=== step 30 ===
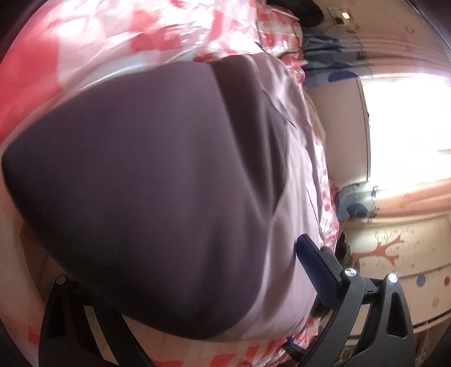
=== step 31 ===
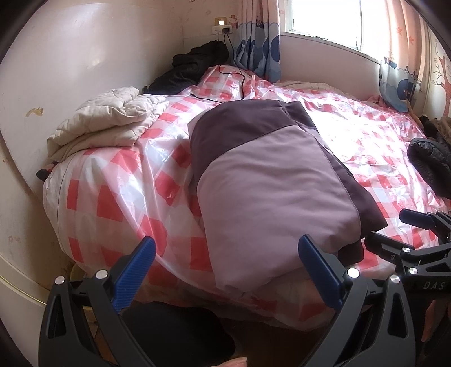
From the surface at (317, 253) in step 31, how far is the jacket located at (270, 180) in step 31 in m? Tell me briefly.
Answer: Estimated: 0.15m.
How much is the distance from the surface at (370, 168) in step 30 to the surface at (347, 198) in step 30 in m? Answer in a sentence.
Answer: They're about 0.36m apart.
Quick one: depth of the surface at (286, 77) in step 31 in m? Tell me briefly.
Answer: 1.08m.
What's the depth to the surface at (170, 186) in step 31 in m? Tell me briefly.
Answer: Depth: 0.35m.
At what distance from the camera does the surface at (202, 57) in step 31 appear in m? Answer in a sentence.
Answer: The surface at (202, 57) in step 31 sits about 0.88m away.
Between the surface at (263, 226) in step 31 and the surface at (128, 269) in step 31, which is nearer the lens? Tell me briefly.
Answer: Should be the surface at (128, 269) in step 31.
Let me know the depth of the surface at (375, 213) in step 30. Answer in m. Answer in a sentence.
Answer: The camera is 1.24m from the surface at (375, 213) in step 30.
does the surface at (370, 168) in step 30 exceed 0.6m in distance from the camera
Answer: yes
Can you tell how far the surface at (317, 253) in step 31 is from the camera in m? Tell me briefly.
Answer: Estimated at 0.09m.
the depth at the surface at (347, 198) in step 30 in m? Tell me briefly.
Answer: 1.29m or so.
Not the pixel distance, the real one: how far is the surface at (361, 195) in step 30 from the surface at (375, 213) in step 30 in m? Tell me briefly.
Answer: Somewhere around 0.34m.
